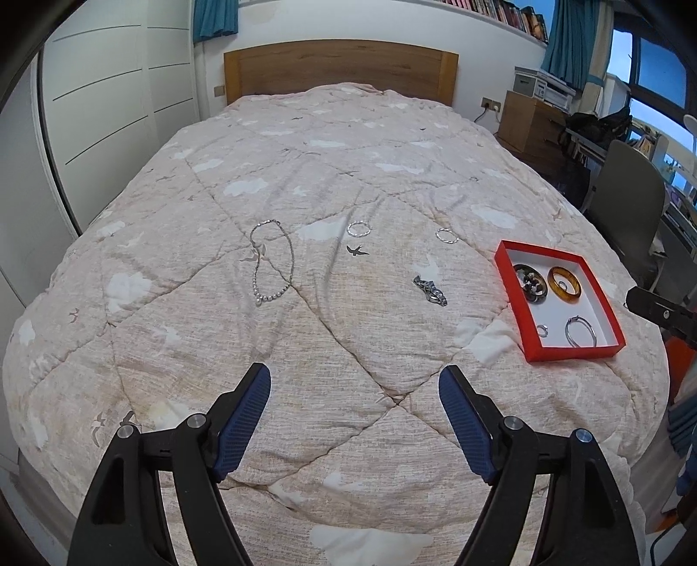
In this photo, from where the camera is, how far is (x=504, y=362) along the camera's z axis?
0.276 m

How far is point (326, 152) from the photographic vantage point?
0.677 meters

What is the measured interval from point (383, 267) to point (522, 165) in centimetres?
80.5

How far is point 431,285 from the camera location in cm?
35.5

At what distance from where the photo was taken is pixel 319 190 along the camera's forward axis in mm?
500

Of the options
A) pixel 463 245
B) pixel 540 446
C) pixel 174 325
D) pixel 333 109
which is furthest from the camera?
pixel 333 109

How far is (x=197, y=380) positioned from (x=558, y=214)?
0.833 metres

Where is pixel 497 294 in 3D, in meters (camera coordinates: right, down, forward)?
(0.209, -0.004, 0.353)

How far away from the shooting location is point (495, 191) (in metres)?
0.597

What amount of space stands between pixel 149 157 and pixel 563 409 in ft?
5.848

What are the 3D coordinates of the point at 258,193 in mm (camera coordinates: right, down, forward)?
(-194, -211, 495)

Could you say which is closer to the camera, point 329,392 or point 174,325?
point 329,392

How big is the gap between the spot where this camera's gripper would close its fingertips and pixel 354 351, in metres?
0.157

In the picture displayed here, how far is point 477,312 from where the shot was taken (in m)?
0.327

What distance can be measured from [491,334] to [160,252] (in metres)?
0.516

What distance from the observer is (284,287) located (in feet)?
1.097

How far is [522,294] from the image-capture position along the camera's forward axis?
1.032 feet

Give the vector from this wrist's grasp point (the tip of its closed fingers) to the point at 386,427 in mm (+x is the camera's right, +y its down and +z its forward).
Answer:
(32, 91, 104)

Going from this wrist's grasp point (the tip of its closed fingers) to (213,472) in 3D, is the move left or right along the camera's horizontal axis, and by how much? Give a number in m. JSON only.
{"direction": "left", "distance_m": 0.038}

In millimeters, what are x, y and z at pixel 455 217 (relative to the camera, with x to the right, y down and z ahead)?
(196, -153, 473)

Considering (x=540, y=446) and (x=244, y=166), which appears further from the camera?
(x=244, y=166)

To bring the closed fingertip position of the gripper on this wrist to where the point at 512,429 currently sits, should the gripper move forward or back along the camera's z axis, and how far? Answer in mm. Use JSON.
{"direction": "back", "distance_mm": 65}

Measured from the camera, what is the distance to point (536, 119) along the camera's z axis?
1.158 meters

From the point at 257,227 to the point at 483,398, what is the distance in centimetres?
41.9

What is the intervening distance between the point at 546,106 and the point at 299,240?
1889 mm

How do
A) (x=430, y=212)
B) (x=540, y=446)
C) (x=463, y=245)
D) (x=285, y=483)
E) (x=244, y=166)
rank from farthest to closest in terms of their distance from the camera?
(x=244, y=166) > (x=430, y=212) > (x=463, y=245) > (x=285, y=483) > (x=540, y=446)

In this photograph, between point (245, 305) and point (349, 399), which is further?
point (245, 305)
